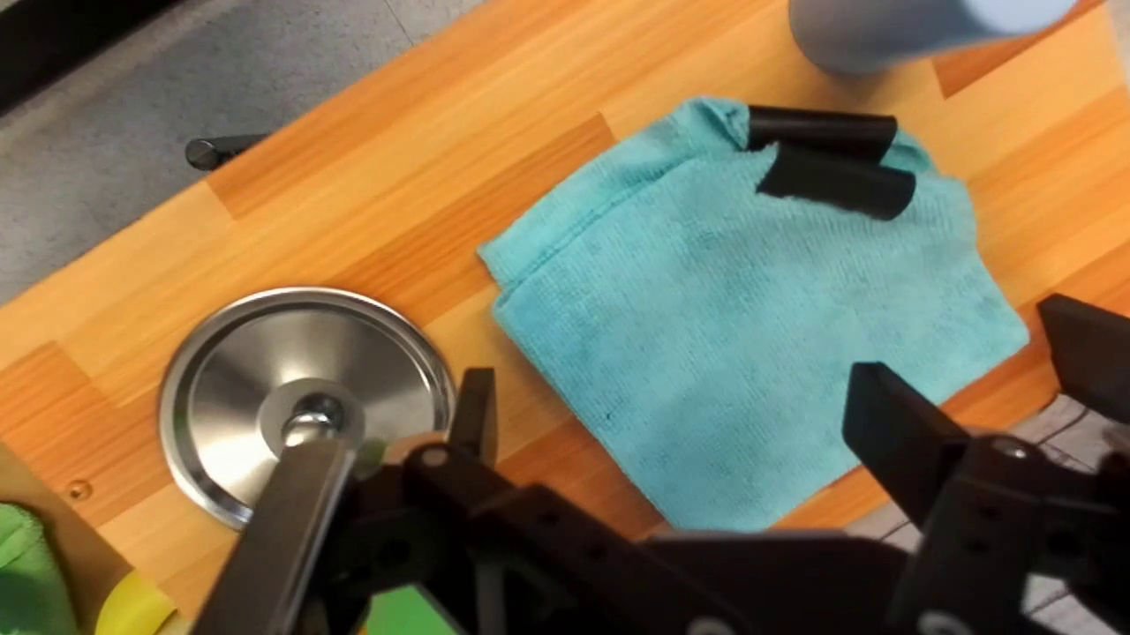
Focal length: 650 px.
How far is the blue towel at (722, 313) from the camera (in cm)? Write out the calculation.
True span ≈ 15.5 cm
Edge pixels: (577, 416), (931, 166)
Span in pixels = √((931 - 577)² + (416 - 166)²) = 433 px
Distance = focal length · true span / span in pixels = 650 · 15.5 / 433 = 23.3 cm
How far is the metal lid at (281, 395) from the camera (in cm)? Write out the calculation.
True span ≈ 9.8 cm
Edge pixels: (162, 446), (423, 336)
Span in pixels = √((423 - 162)² + (446 - 336)²) = 283 px
Distance = focal length · true span / span in pixels = 650 · 9.8 / 283 = 22.5 cm
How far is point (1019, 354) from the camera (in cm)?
27.1
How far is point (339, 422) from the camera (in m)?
0.234
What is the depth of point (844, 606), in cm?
8.3
